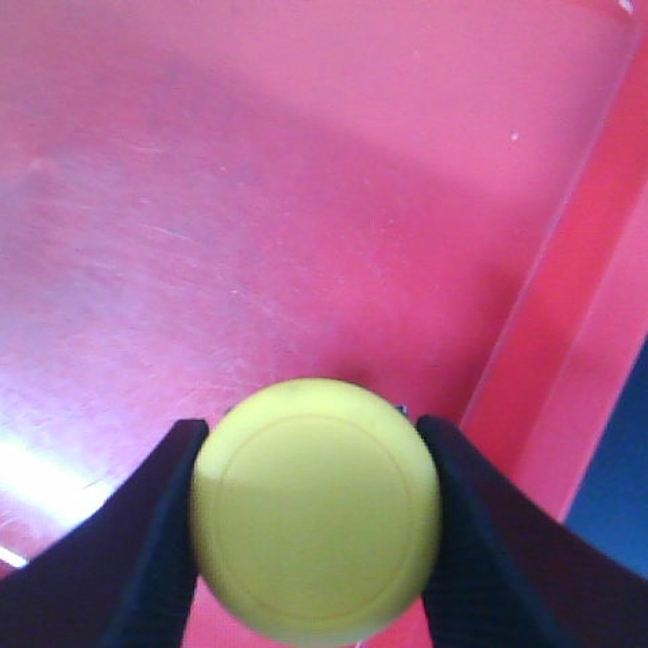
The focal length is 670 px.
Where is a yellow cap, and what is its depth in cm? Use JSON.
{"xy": [316, 502], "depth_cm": 9.9}
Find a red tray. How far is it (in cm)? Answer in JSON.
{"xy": [159, 209], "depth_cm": 20.2}
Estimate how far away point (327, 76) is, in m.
0.20
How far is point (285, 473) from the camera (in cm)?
10.0
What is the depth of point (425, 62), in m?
0.20
